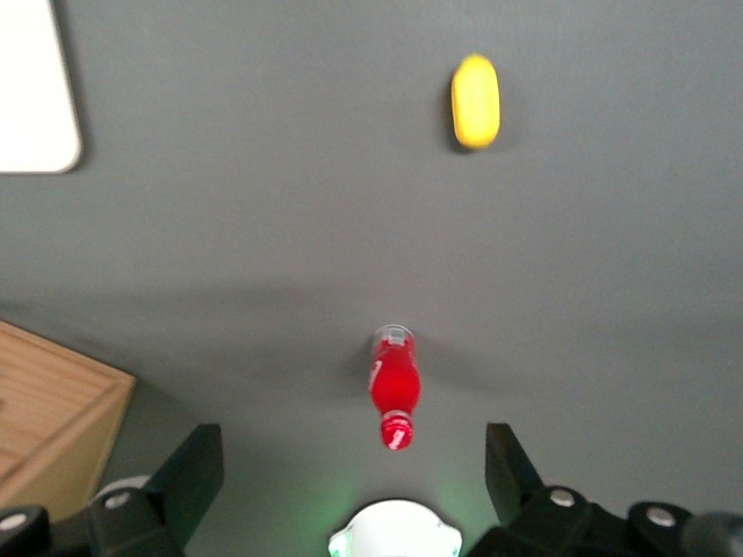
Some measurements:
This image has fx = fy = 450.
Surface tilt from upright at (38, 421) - 4 degrees
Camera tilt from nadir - 17 degrees
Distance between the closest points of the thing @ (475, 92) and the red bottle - 210 millimetres
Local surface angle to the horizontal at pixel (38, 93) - 0 degrees
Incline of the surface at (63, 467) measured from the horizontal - 87 degrees
